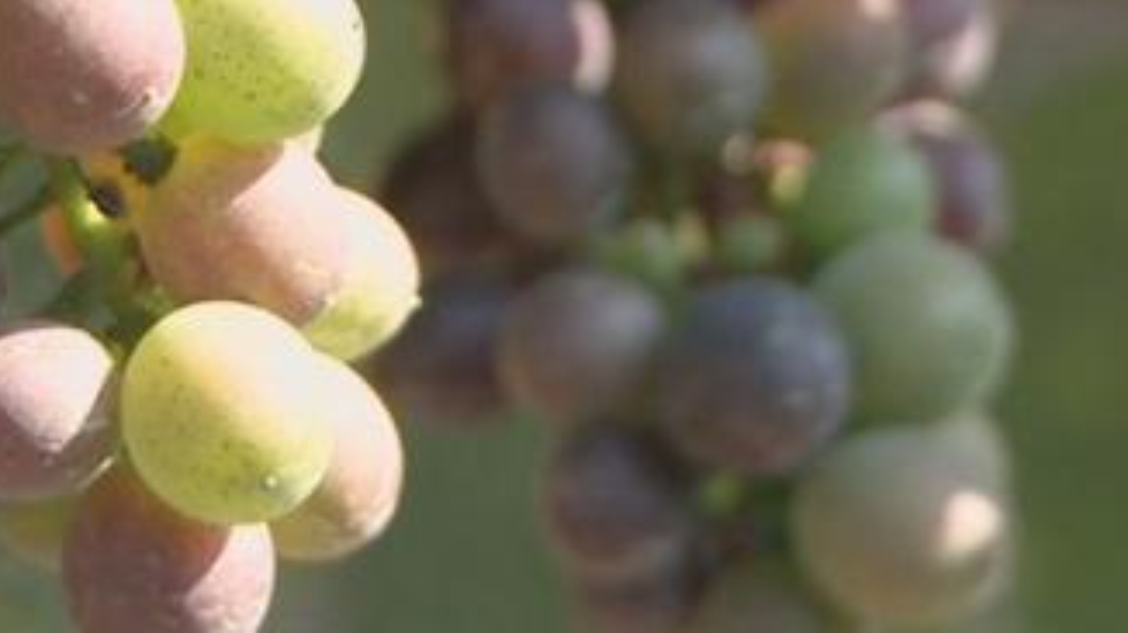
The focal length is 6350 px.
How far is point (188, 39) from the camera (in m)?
0.409
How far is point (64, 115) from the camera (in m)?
0.398
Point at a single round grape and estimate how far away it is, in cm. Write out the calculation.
Location: (226, 413)
Edges: (174, 313), (278, 517)
Apparent span = √((278 - 174)² + (517 - 313)²) = 229 px
Real span ≈ 1.5 cm
Distance = focal length · real span / apparent span = 6350 · 1.5 / 229 = 41.6 cm
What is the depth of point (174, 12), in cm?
40.5
